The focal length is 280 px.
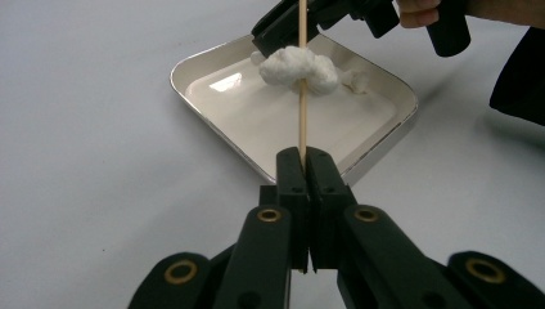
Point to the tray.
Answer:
(212, 119)

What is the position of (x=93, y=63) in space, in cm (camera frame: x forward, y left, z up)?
(23.3, 15.1, 7.7)

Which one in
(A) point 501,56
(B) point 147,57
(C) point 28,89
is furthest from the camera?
(A) point 501,56

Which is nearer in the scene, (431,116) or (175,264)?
(175,264)

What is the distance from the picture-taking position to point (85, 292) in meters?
0.128

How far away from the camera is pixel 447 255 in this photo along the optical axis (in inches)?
6.15

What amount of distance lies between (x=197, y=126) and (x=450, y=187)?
0.179 meters

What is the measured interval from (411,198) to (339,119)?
77mm

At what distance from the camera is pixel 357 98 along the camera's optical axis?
0.234 meters

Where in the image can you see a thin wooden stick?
(302, 108)

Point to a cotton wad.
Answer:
(318, 72)

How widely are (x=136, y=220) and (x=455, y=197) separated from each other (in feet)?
0.646

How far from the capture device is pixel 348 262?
0.223 feet

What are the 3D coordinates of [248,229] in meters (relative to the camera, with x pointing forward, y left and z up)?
(0.063, 0.005, -0.017)

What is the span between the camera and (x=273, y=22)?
19.3 cm

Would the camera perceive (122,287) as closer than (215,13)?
Yes

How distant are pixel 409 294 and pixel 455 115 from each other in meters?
0.241

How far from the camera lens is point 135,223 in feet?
0.494

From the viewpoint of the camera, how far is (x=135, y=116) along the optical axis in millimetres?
200

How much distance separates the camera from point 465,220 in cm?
17.2
